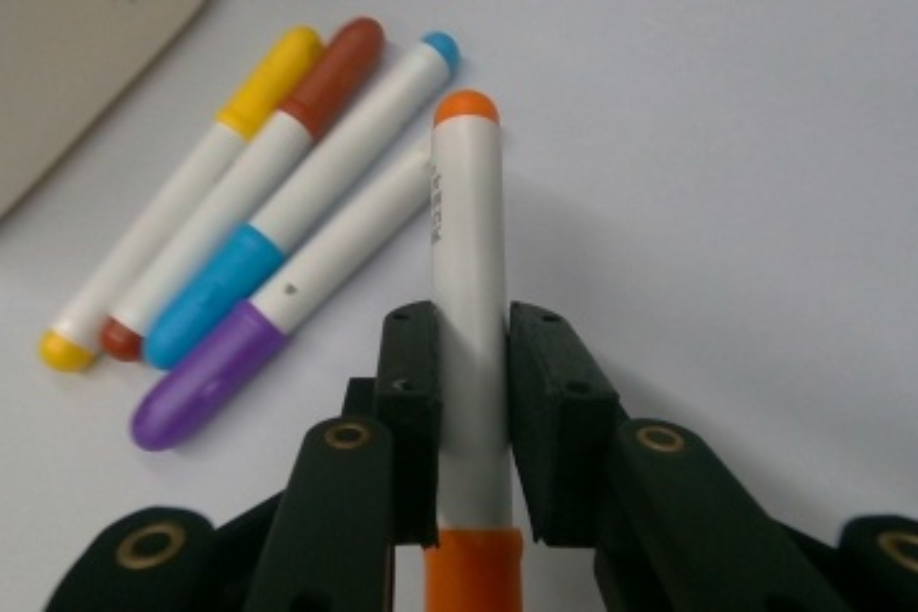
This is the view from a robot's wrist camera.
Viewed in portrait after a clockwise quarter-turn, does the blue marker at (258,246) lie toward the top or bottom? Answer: Top.
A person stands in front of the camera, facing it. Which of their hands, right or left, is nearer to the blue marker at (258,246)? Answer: Right.
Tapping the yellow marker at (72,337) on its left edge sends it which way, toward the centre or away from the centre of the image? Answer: Toward the centre.
